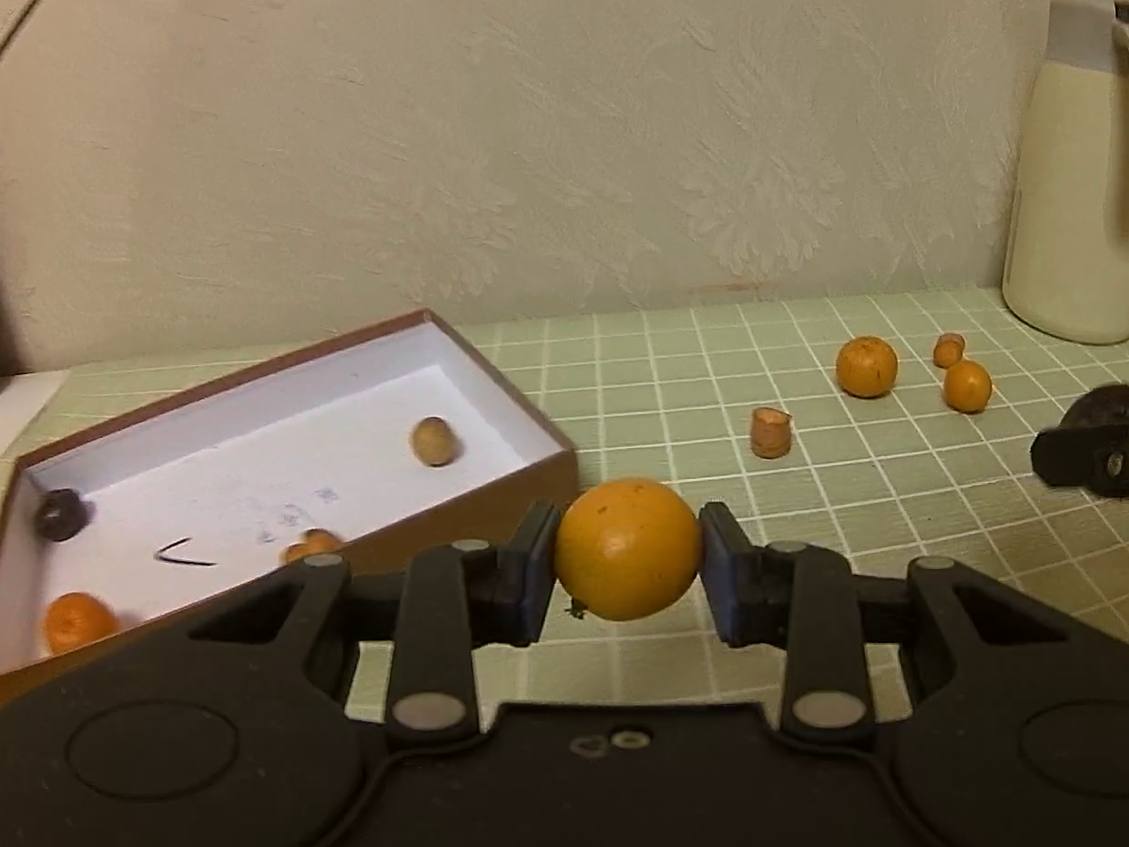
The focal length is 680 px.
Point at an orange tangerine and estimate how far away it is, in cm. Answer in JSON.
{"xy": [628, 541], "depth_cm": 13.1}
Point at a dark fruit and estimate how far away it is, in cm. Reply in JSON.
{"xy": [62, 515], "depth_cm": 30.8}
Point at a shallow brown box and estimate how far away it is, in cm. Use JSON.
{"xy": [503, 494], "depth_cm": 30.1}
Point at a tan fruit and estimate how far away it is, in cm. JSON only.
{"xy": [432, 441], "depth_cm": 37.1}
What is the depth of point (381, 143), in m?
0.492
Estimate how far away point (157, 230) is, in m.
0.498
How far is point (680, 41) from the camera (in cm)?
47.6
